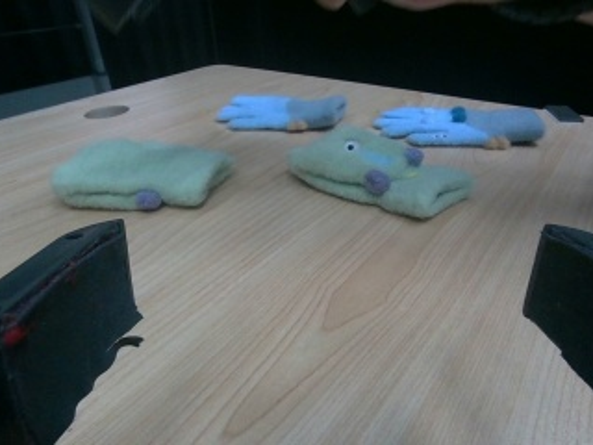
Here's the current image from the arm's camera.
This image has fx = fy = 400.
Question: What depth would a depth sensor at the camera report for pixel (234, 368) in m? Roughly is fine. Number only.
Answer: 0.16

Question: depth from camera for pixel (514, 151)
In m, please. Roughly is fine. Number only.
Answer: 0.33

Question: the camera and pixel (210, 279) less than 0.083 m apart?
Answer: No.

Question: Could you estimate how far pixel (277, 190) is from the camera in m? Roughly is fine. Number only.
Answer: 0.29

